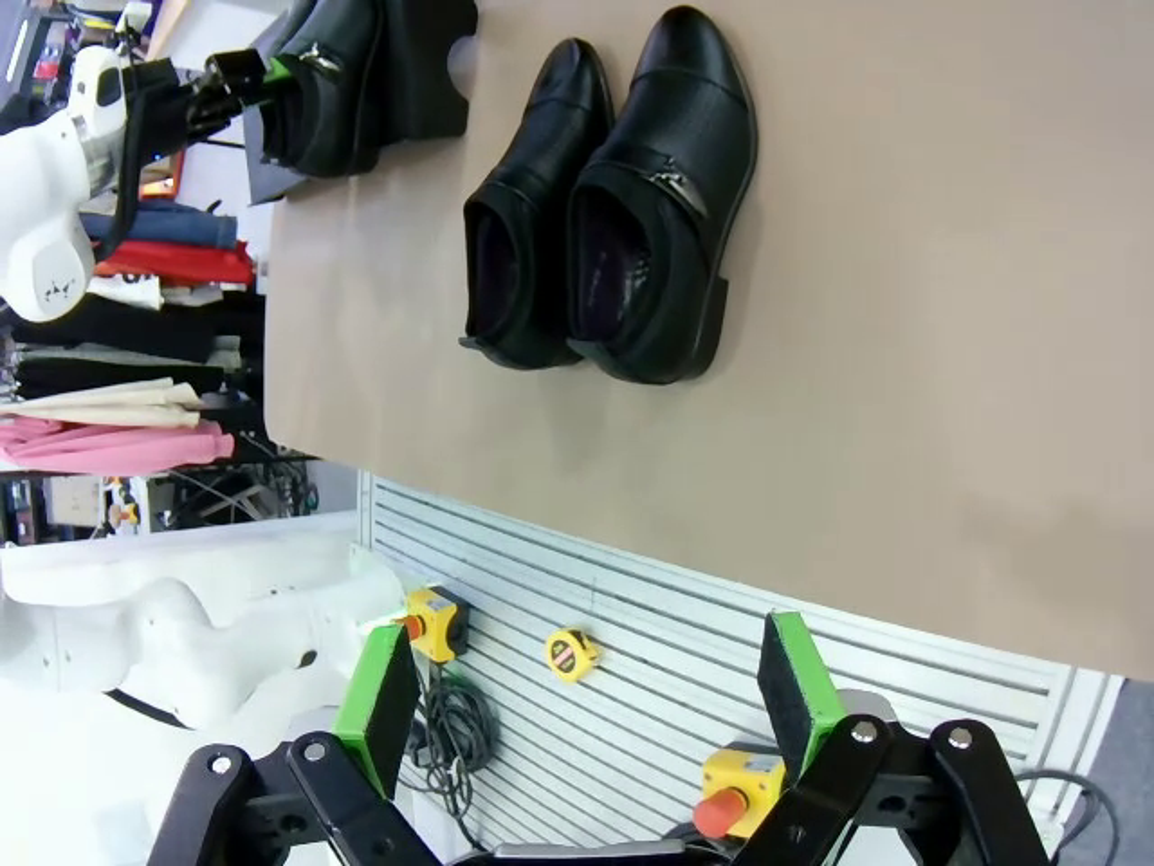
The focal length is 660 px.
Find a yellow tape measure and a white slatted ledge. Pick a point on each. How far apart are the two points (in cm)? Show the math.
Yellow tape measure: at (570, 654), depth: about 71.5 cm
White slatted ledge: at (603, 753), depth: about 71.6 cm
Offset in the image plane: about 13.4 cm
Depth offset = 71.6 - 71.5 = 0.1 cm
Straight-line distance = sqrt(offset in the image plane^2 + depth offset^2) = sqrt(13.4^2 + 0.1^2) = 13.4 cm
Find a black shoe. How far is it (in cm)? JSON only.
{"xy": [659, 190], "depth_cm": 36.1}
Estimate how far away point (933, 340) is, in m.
0.334
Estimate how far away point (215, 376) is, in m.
1.664
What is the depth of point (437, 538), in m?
0.908
